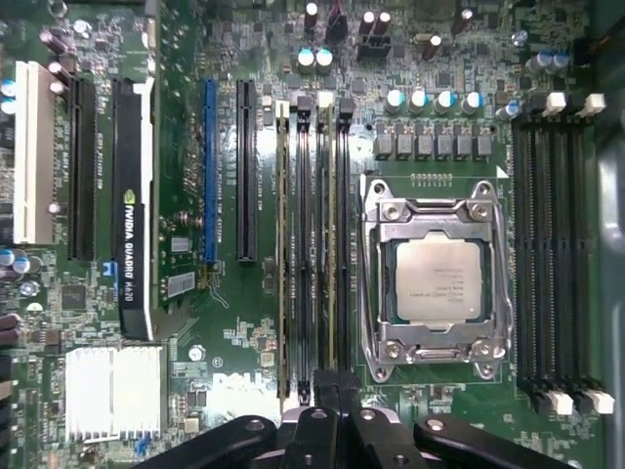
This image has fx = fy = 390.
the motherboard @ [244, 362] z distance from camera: 19.5 cm
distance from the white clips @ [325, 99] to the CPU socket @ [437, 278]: 10.3 cm
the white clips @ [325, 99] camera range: 18.1 cm
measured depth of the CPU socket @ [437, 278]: 19.3 cm
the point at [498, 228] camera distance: 19.8 cm
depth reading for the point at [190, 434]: 19.2 cm
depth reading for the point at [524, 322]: 19.8 cm
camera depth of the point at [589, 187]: 20.4 cm
